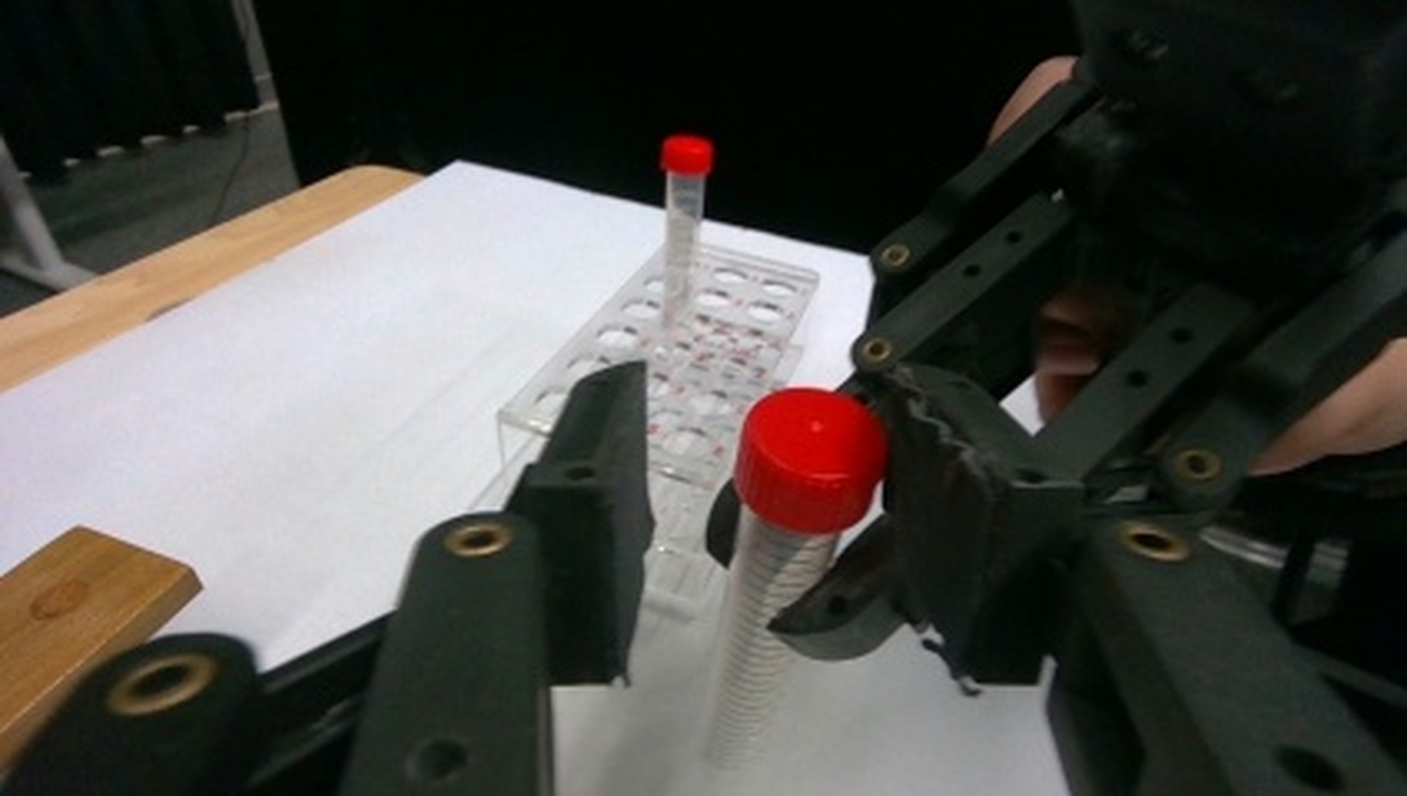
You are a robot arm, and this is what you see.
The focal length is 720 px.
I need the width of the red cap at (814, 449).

0.8 inches

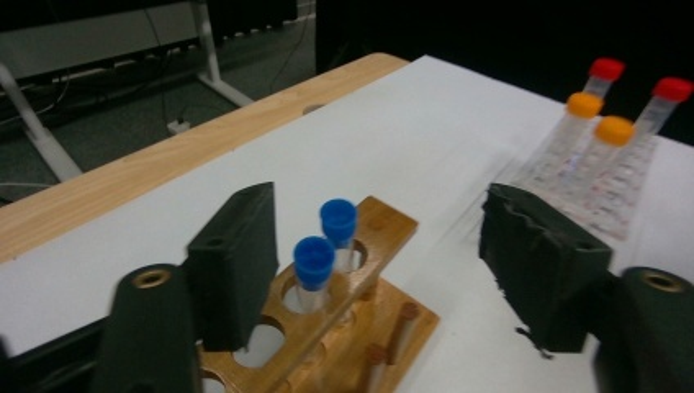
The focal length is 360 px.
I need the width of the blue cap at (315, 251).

0.6 inches

